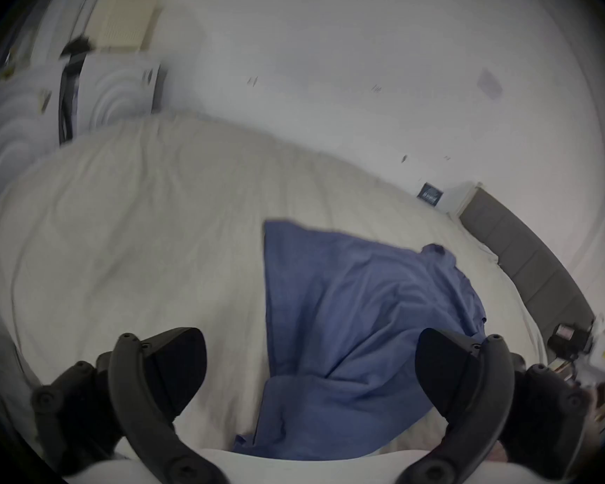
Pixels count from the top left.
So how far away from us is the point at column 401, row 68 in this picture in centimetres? 70.3cm from the camera.
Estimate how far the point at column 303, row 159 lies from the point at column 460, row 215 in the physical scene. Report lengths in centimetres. Close to 115.1cm.
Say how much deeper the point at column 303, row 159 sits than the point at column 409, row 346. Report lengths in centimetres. Approximately 49.4cm.
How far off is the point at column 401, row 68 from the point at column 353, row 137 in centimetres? Close to 50.9cm.
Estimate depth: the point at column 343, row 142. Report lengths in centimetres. I'd say 101.8cm.
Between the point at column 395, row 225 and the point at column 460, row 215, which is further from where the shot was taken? The point at column 460, row 215 is further away.
